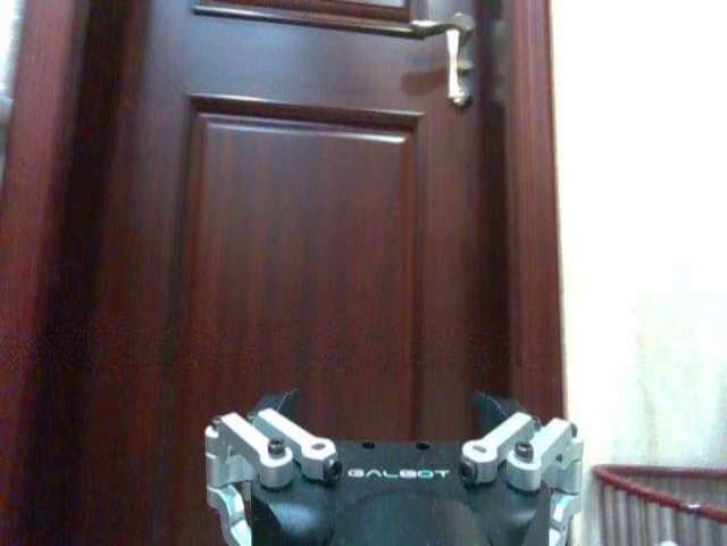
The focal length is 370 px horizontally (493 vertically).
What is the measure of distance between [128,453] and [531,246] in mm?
685

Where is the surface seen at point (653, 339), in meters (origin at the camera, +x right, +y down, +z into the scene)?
(0.452, 0.077, 0.585)

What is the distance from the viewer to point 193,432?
0.601m

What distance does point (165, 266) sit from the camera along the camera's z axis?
2.053 feet

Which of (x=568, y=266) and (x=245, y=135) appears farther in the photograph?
(x=245, y=135)

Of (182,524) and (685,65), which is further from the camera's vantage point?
(685,65)

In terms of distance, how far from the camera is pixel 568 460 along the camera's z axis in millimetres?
152

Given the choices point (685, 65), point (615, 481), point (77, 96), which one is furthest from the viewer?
point (685, 65)

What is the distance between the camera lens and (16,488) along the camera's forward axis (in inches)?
18.84

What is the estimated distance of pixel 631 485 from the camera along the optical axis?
470 mm

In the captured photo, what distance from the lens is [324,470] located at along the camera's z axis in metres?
0.125

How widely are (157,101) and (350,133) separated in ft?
1.147

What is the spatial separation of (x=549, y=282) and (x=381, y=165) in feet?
1.071

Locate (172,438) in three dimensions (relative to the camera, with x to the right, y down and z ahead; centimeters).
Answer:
(-32.3, 20.0, 59.6)

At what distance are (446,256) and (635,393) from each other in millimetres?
335

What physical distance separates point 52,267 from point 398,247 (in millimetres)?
525

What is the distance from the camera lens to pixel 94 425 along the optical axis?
22.88 inches

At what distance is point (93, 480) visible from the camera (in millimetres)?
573

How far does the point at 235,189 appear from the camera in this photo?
0.657 m

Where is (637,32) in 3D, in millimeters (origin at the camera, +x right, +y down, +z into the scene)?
(481, -327, 662)

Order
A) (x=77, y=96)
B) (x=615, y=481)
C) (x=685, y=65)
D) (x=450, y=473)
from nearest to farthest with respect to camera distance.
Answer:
(x=450, y=473), (x=615, y=481), (x=77, y=96), (x=685, y=65)

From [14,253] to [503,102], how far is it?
0.757m

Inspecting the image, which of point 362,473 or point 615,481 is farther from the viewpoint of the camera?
point 615,481
